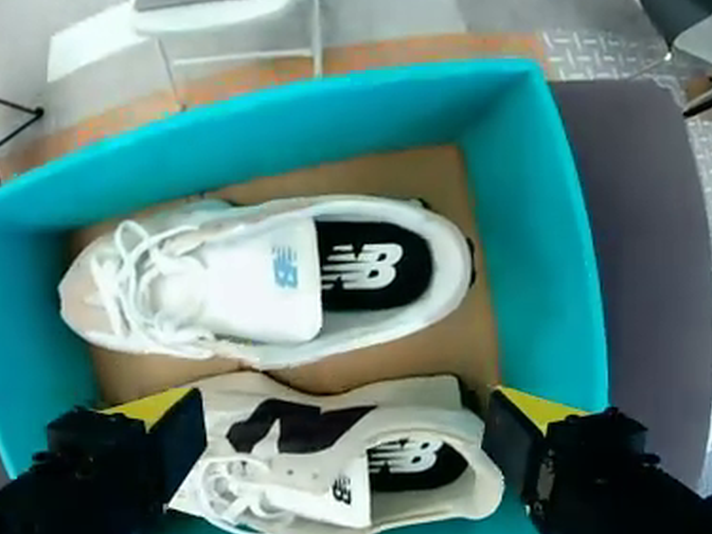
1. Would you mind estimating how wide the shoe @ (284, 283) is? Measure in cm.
I'd say 8.8 centimeters.
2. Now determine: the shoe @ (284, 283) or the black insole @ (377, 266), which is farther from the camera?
It's the black insole.
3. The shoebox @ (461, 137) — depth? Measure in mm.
The shoebox @ (461, 137) sits about 295 millimeters away.
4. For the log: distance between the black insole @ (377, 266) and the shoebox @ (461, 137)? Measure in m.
Roughly 0.126 meters in a straight line.
